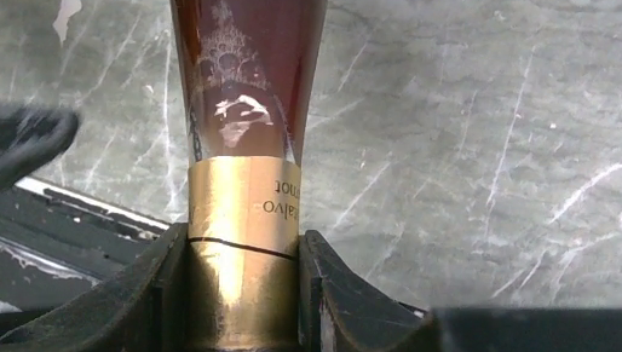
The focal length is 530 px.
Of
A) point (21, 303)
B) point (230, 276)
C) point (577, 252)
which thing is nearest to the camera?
point (230, 276)

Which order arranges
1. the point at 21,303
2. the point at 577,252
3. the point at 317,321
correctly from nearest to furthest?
the point at 317,321 < the point at 577,252 < the point at 21,303

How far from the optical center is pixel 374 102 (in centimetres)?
30.5

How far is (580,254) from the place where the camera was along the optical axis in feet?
0.999

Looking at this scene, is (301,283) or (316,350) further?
(301,283)

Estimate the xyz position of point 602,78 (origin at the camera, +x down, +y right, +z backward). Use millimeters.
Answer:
(-50, 147, -277)

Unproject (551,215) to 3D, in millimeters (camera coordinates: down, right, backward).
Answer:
(22, 132, -301)

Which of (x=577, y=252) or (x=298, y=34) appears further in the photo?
(x=577, y=252)

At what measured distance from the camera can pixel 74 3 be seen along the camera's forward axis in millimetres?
328

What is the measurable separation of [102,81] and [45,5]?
62mm

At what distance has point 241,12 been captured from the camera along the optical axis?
0.135 m

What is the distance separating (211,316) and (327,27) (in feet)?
0.694

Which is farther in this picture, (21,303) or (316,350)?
(21,303)

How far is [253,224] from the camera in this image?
130 mm

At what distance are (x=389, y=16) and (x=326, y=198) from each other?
0.372 ft

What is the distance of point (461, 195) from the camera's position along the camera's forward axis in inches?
12.17

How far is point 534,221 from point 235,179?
22.7cm

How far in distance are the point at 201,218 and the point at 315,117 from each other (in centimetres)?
19.0

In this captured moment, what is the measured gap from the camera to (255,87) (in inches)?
5.31

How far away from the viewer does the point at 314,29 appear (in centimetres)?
14.4

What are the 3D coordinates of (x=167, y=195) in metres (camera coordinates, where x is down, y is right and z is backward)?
(0.013, -0.099, -0.353)

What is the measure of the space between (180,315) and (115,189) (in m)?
0.263

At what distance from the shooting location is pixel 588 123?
0.284m
